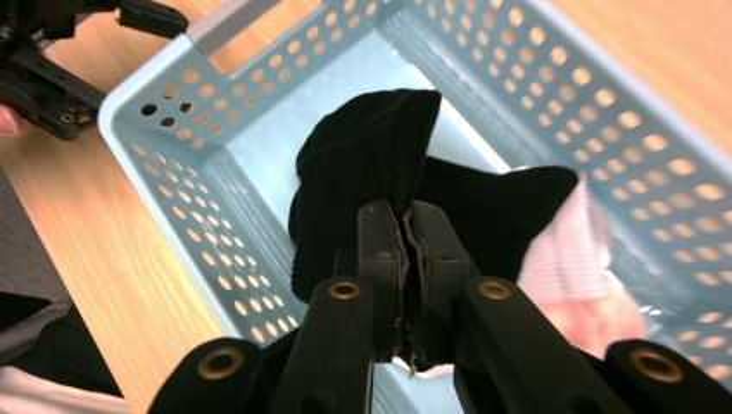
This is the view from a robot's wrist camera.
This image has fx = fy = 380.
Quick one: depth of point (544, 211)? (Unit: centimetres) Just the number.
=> 19.5
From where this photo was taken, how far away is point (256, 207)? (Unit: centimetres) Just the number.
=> 25.9
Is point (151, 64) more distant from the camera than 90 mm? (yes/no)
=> Yes
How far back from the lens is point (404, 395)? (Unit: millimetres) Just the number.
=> 223
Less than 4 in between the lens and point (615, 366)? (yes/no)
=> Yes
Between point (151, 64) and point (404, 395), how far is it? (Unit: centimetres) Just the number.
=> 23.4
